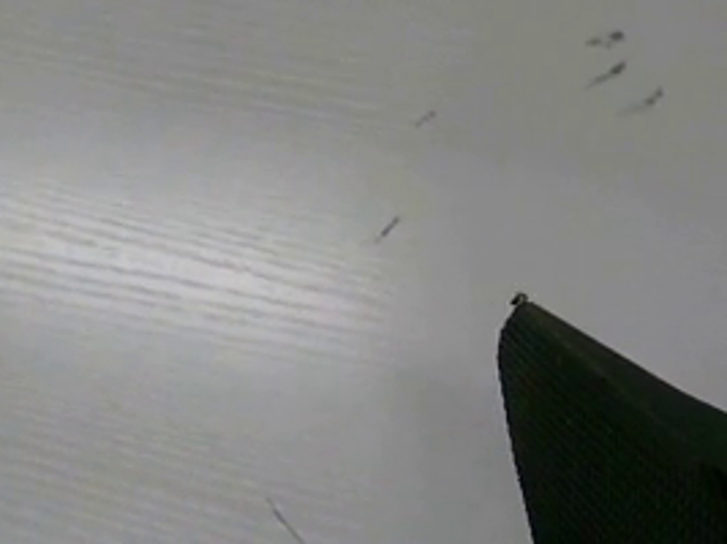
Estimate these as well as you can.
<question>How far away does pixel <347, 352> sit from the point where this was shot? No need to be exact. Write numbers in words.</question>
<answer>Thirty-four centimetres</answer>
<question>Looking at this photo, what's the depth of pixel <412, 238>? No need to be exact. Write numbers in words.</question>
<answer>Thirty-four centimetres</answer>
<question>What is the depth value of pixel <202, 131>? No need to be exact. Write numbers in words.</question>
<answer>Thirty-five centimetres</answer>
